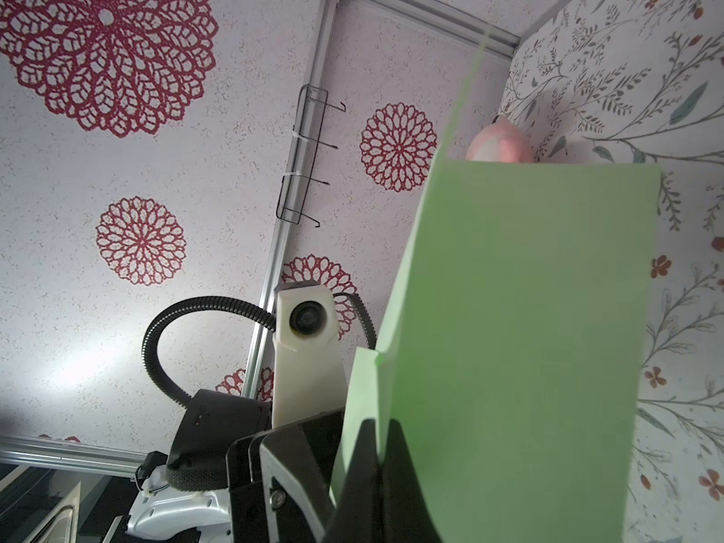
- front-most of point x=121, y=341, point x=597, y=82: point x=597, y=82
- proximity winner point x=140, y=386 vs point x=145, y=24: point x=145, y=24
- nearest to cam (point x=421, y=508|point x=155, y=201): point x=421, y=508
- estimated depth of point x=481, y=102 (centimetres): 62.1
